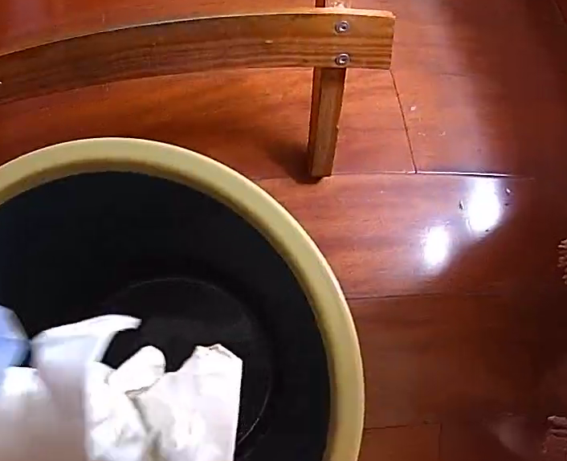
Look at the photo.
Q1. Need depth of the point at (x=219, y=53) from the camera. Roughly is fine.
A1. ~35 centimeters

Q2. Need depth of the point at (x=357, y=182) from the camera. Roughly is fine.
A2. ~48 centimeters

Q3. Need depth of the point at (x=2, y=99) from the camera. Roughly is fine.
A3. ~34 centimeters

